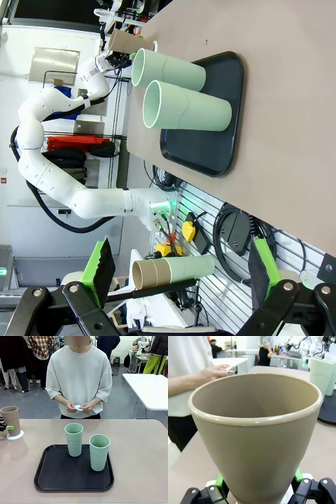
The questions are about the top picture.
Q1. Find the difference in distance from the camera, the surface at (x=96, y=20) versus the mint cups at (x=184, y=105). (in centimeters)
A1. The gap is 351 centimeters.

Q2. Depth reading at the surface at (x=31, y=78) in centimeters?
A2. Its depth is about 359 centimeters.

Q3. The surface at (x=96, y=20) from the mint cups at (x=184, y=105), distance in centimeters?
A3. 454 centimeters or so.

